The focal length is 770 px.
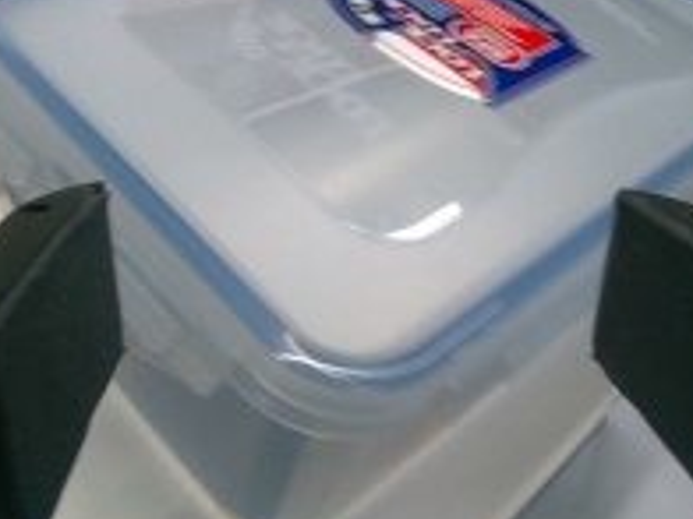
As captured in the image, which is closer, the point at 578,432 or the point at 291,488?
the point at 291,488

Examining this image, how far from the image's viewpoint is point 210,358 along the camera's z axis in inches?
4.61

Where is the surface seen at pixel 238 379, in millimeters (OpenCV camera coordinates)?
(-16, 18, 114)

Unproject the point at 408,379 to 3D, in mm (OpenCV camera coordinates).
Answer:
(9, 18, 115)

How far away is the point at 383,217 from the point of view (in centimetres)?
13.6

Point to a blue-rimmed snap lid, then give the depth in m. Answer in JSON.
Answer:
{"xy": [390, 97], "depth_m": 0.161}

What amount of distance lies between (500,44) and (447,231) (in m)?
0.071

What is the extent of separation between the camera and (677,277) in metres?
0.092

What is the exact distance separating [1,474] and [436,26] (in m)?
0.148

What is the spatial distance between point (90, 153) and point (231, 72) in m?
0.038

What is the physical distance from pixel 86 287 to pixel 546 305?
0.079 m

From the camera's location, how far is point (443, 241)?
0.136 m

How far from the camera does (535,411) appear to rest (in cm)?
19.3

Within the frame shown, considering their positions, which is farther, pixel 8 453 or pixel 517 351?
pixel 517 351

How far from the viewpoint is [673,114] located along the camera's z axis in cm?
18.4

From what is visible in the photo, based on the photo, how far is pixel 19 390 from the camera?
74 mm

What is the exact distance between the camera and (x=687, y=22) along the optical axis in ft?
0.710

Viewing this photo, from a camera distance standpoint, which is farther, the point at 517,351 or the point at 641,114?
the point at 641,114
